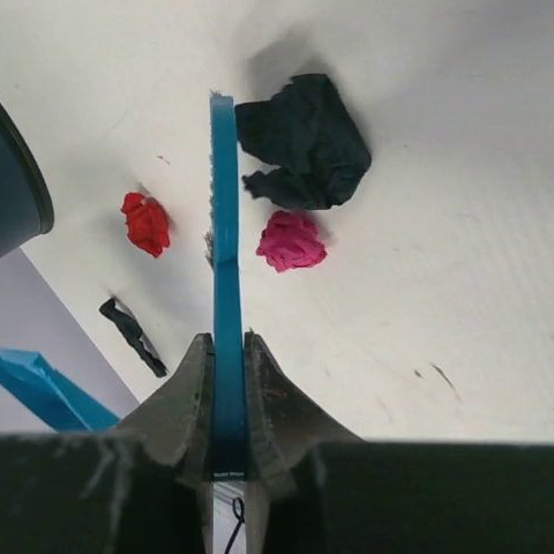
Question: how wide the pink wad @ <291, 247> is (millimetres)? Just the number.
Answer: 33

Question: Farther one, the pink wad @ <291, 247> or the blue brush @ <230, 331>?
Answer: pink wad

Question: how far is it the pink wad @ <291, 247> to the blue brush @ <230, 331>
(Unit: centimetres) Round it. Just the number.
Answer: 14

